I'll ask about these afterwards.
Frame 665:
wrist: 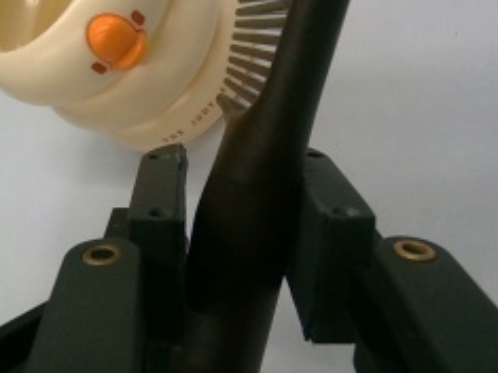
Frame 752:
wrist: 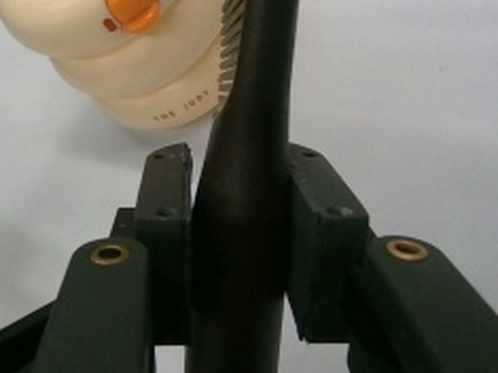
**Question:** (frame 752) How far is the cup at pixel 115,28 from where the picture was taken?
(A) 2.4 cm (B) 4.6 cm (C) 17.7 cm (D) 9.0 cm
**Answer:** C

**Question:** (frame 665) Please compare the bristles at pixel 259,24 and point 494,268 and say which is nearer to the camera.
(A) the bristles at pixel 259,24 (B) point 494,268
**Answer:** A

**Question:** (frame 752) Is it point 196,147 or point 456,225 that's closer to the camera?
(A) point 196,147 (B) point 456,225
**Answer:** B

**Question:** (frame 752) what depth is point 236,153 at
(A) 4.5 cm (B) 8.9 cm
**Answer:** B

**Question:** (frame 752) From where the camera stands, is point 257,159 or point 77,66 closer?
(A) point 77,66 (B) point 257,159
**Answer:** B

